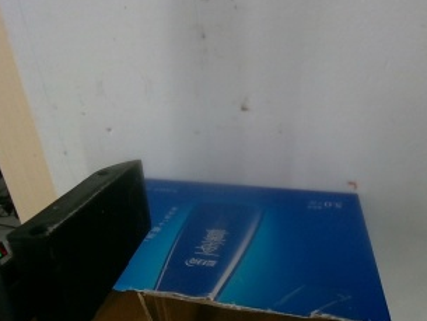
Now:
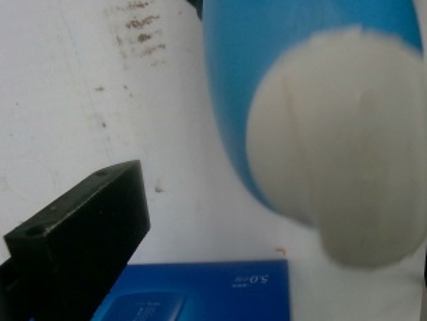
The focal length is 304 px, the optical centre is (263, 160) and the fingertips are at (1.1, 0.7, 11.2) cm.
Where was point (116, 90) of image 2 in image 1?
[222, 0]
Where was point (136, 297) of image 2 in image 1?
[214, 207]
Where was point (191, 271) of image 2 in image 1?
[264, 192]
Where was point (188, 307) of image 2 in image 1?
[266, 221]
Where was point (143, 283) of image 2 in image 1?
[220, 195]
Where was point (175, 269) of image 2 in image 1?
[249, 190]
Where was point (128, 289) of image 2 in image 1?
[205, 198]
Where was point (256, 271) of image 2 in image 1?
[329, 198]
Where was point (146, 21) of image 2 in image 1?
out of view
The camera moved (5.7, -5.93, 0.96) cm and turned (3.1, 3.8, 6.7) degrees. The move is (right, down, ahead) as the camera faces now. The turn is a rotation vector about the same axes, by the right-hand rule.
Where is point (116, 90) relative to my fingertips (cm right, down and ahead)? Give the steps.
Match in image 1: (222, 0)
Lens distortion: small
Without the rotation = (222, 0) rotated by (-3.1, -3.8, -6.7) degrees = (185, 25)
Shift in x = 185 − 116 = 69 px
Pixels from centre = 185 − 263 = -78 px
Depth = (focal length × move right − pixels from centre × move ahead) ÷ shift = (304 × 5.7 − (-78) × 0.96) ÷ 69 = (1732.8 − (-74.88)) ÷ 69 = 1807.68 ÷ 69 = 26.2 cm
Right of the camera = (x − centre x) × depth ÷ focal length = (116 − 263) × 26.2 ÷ 304 = -12.7 cm
Down from the camera = (y − centre y) × depth ÷ focal length = (90 − 160) × 26.2 ÷ 304 = -6.0 cm
Offset = (right, down, depth) − fingertips = (-12.7, -6.0, 26.2) − (1.1, 0.7, 11.2) = (-13.8, -6.7, 15.0) cm
Is that point where the fingertips would close? no
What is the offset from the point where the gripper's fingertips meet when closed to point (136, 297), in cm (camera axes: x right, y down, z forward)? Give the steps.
Match in image 1: (214, 207)
Lens distortion: small
Without the rotation = (214, 207) rotated by (-3.1, -3.8, -6.7) degrees = (199, 231)
Shift in y = 231 − 297 = -66 px
Pixels from centre = 231 − 160 = 71 px
Depth = (focal length × move down − pixels from centre × move ahead) ÷ shift = (304 × (-5.93) − 71 × 0.96) ÷ (-66) = (-1802.72 − 68.16) ÷ (-66) = -1870.88 ÷ (-66) = 28.3 cm
Right of the camera ≈ -11.9 cm
Down from the camera ≈ 12.9 cm
Offset = (right, down, depth) − fingertips = (-11.9, 12.9, 28.3) − (1.1, 0.7, 11.2) = (-13.0, 12.2, 17.1) cm
Is that point where the fingertips would close? no
